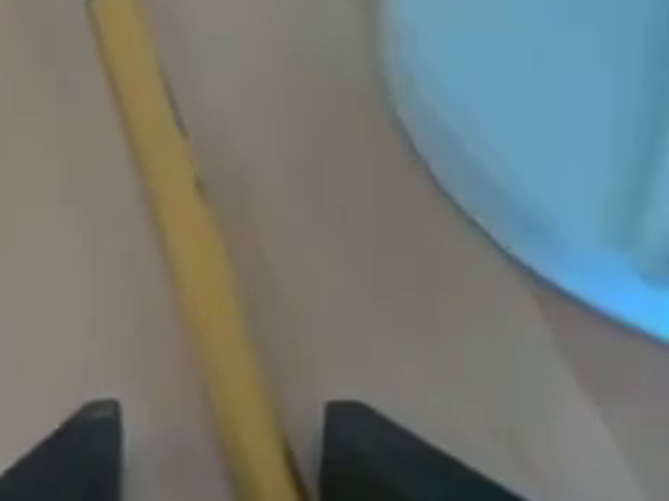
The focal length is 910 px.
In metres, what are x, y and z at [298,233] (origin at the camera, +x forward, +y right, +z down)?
(0.119, -0.005, -0.002)

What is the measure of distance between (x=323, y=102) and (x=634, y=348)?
5.1 centimetres

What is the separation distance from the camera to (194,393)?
0.349ft

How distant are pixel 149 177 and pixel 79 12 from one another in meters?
0.033

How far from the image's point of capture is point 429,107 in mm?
124

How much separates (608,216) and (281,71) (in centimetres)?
4.7

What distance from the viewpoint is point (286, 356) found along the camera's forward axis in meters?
0.111

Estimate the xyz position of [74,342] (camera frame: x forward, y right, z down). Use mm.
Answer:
(107, -32, 11)

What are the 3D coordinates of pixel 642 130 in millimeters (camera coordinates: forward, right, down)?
(126, 38, -15)

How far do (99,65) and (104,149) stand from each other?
1.5 centimetres

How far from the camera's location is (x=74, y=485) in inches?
3.04

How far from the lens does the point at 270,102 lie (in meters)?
0.129

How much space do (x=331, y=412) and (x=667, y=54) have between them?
0.221 feet

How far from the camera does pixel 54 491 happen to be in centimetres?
7.6

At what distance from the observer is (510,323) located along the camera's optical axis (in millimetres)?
117

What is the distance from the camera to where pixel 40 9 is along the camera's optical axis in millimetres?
131

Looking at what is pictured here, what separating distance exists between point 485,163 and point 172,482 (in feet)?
0.183

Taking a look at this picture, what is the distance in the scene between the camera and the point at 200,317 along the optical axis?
0.355 ft
